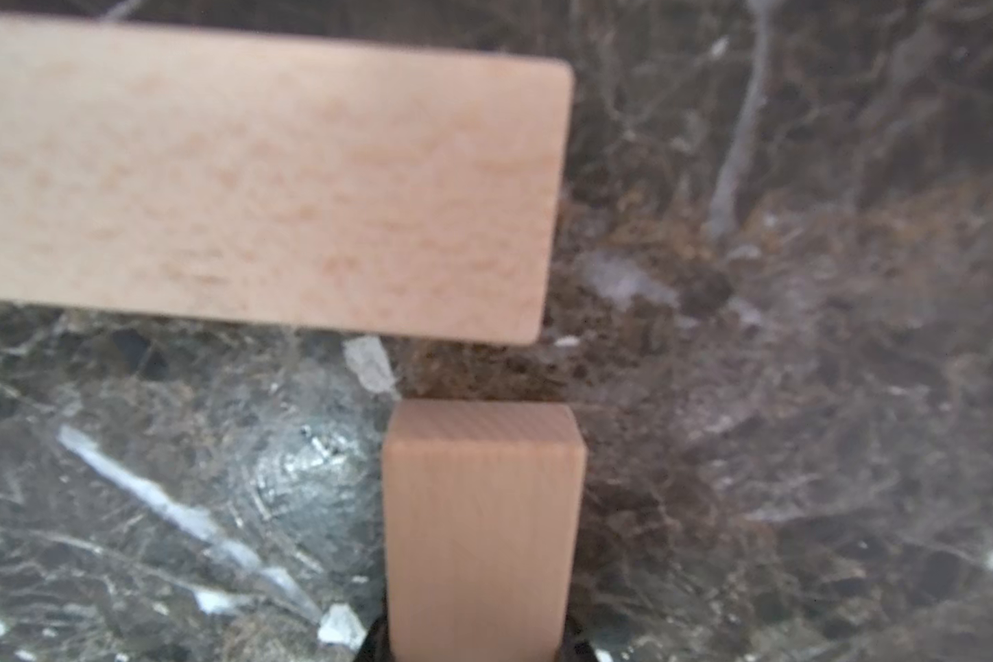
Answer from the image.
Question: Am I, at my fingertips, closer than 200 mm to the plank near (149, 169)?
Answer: Yes

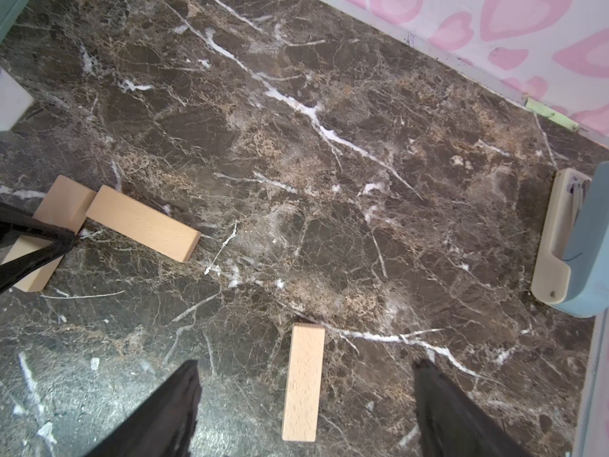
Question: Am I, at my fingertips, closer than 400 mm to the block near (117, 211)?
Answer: Yes

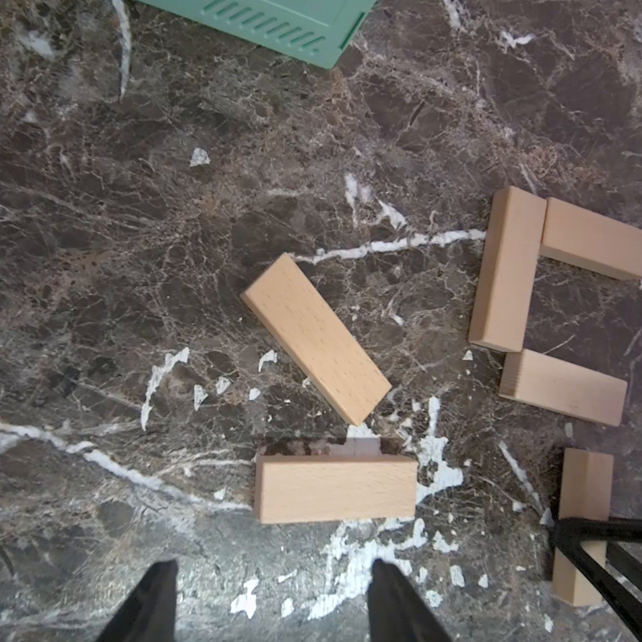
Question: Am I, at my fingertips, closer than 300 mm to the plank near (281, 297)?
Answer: Yes

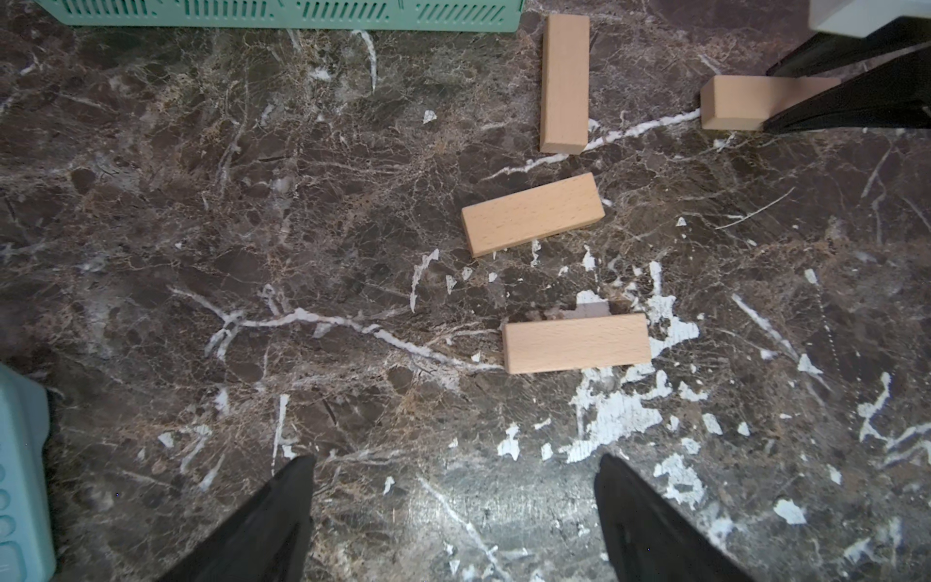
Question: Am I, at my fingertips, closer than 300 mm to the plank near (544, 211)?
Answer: Yes

